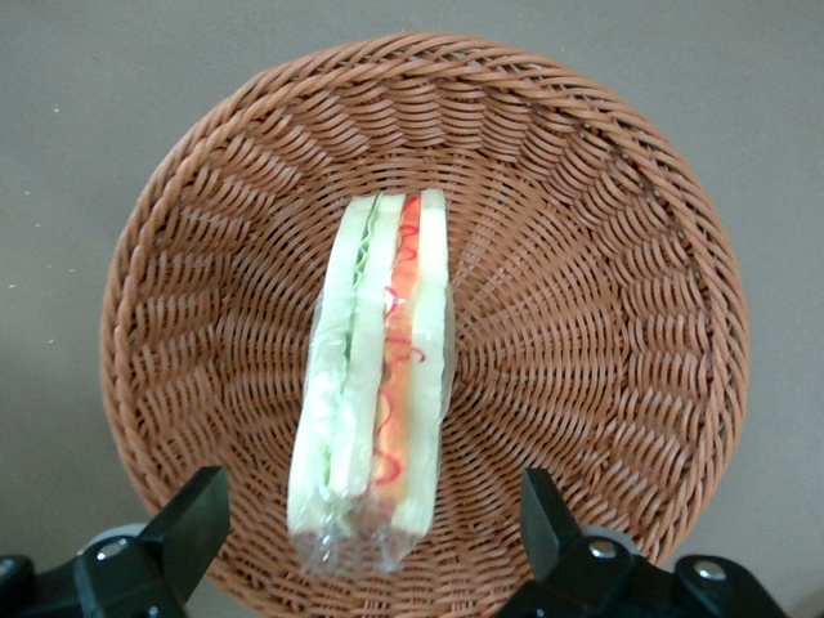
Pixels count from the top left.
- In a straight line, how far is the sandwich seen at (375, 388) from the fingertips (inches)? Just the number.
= 1.2
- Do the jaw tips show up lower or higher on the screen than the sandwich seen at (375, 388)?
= lower
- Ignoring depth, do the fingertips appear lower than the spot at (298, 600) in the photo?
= no
